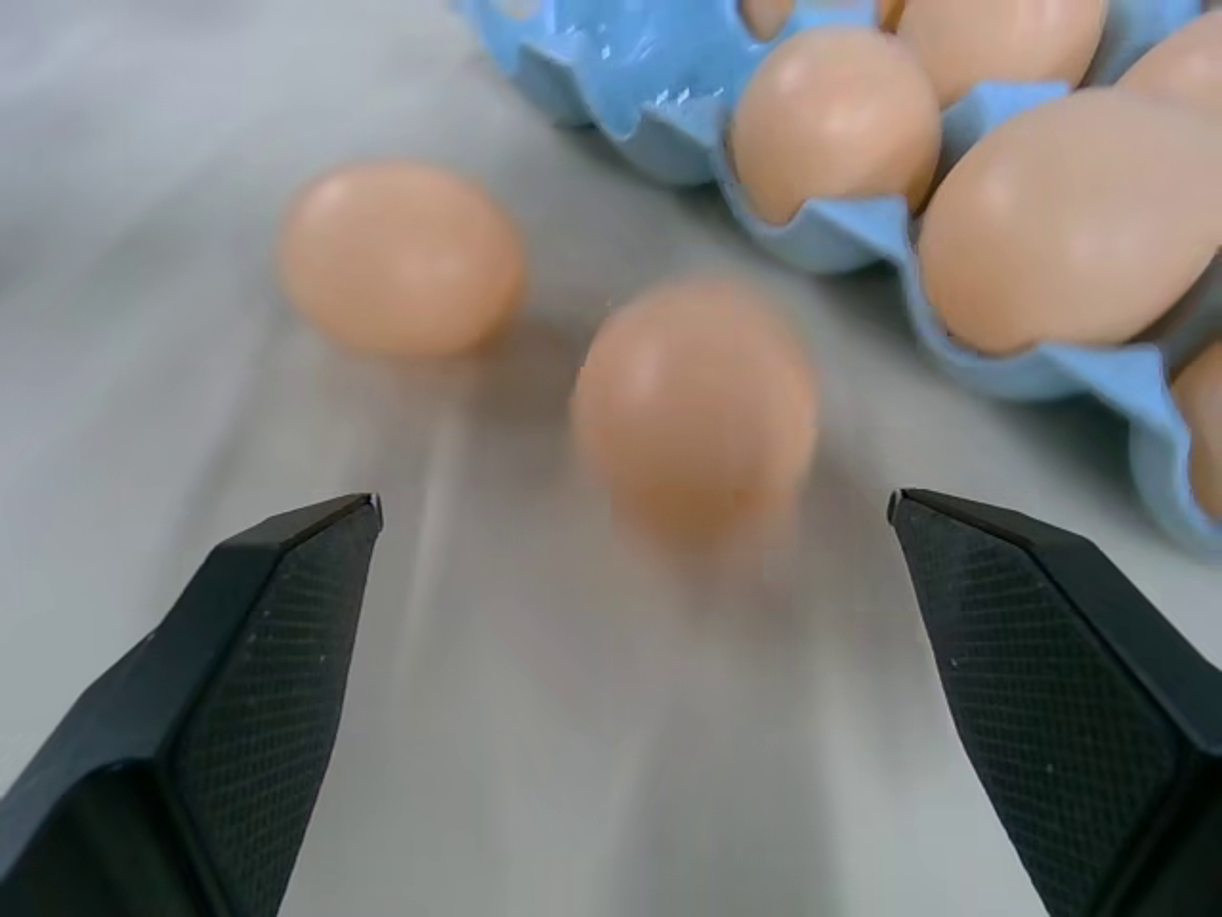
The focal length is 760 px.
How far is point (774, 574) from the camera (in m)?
0.130
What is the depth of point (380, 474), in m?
0.151
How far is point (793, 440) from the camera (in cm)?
11.8
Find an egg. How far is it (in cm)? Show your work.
Pixel: (401, 256)
Opposite edges: (279, 252), (523, 264)
Size in the image = sqrt((523 - 279)^2 + (264 - 252)^2) = 244 px
Actual size: about 4.7 cm
Distance = focal length * actual size / size in the image = 760 * 4.7 / 244 = 14.6 cm
